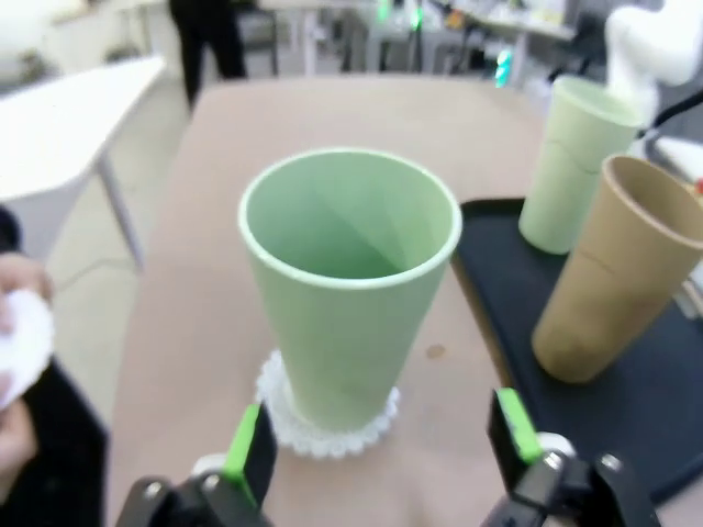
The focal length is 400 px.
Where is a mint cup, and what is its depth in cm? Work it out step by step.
Location: (349, 231)
Opposite edges: (327, 149), (398, 375)
Size in the image = sqrt((398 - 327)**2 + (375 - 149)**2) = 237 px
Actual size ~ 11.5 cm
Depth = focal length * actual size / size in the image = 400 * 11.5 / 237 = 19.4 cm
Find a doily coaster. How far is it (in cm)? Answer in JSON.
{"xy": [297, 434], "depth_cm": 24.5}
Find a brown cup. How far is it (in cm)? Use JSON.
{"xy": [640, 242], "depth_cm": 16.9}
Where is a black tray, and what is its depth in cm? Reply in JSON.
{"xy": [640, 412], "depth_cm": 25.2}
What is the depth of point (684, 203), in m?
0.20
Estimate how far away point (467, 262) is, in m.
0.35
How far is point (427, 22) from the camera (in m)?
1.71
